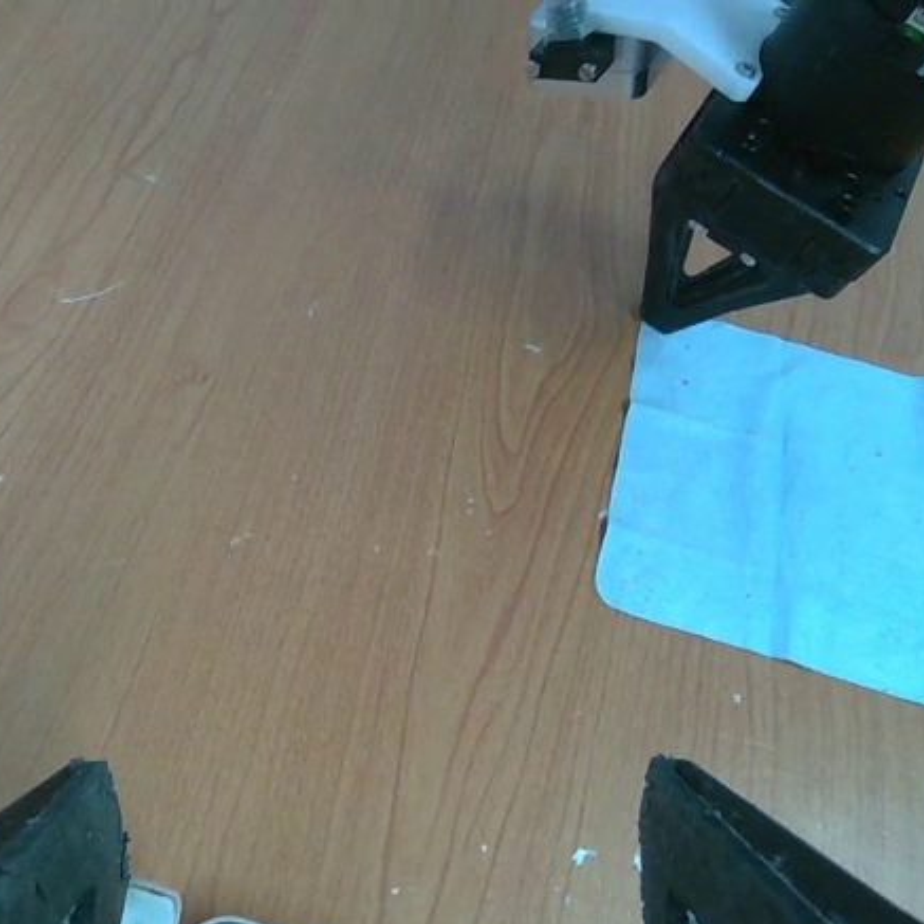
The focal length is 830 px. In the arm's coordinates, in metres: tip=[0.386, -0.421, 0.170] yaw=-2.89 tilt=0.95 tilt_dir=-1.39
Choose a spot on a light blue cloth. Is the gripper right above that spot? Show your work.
Light blue cloth: at (798, 510)
Going straight down, the gripper lands at: (326, 907)
Gap right in the image ≈ 0.171 m
Gap up in the image ≈ 0.133 m
Image right, in the arm's axes = (cos(yaw), sin(yaw)) = (cos(-2.89), sin(-2.89)) = (-0.969, -0.249)
Image up, in the arm's axes = (-sin(yaw), cos(yaw)) = (0.249, -0.969)
Move = gap right × image right + gap up × image up = 0.171 × (-0.969, -0.249) + 0.133 × (0.249, -0.969) = (-0.133, -0.171) m
Goal = tip + move = (0.386, -0.421) + (-0.133, -0.171) = (0.253, -0.592) m
Length of the move = √((-0.133)² + (-0.171)²) = 0.217 m
Lined up (within 0.02 m)? 0.217 ≥ 0.02, so no
